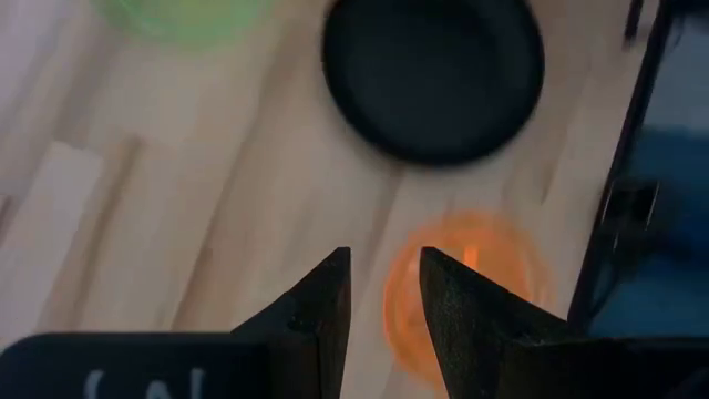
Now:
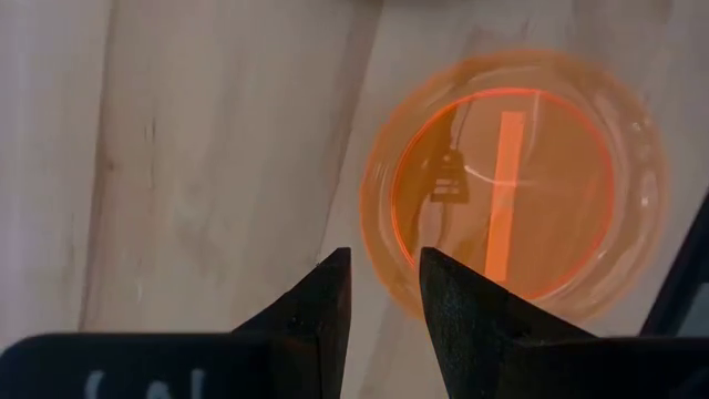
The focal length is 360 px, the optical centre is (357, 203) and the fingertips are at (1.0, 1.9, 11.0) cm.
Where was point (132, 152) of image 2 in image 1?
[230, 249]
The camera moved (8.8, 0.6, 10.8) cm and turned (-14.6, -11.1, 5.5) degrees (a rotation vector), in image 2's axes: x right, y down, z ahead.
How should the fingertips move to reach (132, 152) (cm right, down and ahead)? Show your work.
Match in image 1: (230, 249)
Lens distortion: small
Corrected for the turn = (230, 249) rotated by (14.6, 11.1, -5.5) degrees = (305, 165)
Shift in x = 305 - 132 = 173 px
Pixels from centre = 305 - 357 = -52 px
Depth = (focal length · move right - pixels from centre · move ahead) / shift = (360 · 8.8 - (-52) · 10.8) / 173 = (3168 - (-561.6)) / 173 = 3729.6 / 173 = 21.6 cm
Right of the camera ≈ -13.7 cm
Down from the camera ≈ -3.1 cm
From the fingertips = (right, down, depth) - fingertips = (-13.7, -3.1, 21.6) - (1.0, 1.9, 11.0) = (-14.7, -5.0, 10.6) cm
Between the fingers? no
